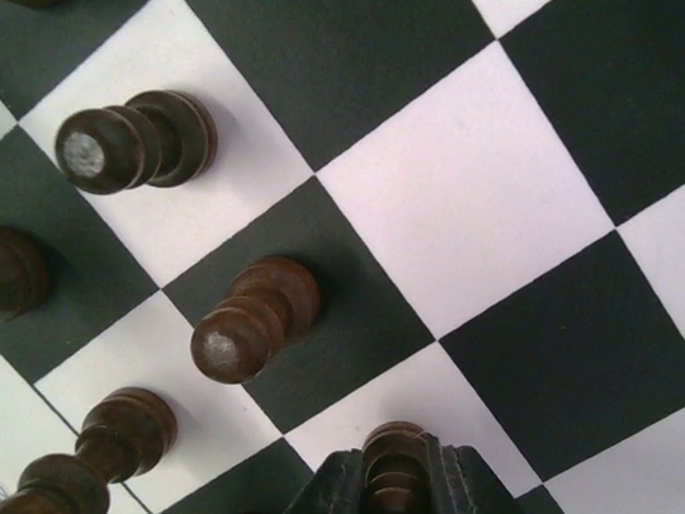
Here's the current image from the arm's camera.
Q: How far is the pawn at (141,144) from where the fingertips are (cm)? Tell me briefly.
A: Close to 6.8 centimetres.
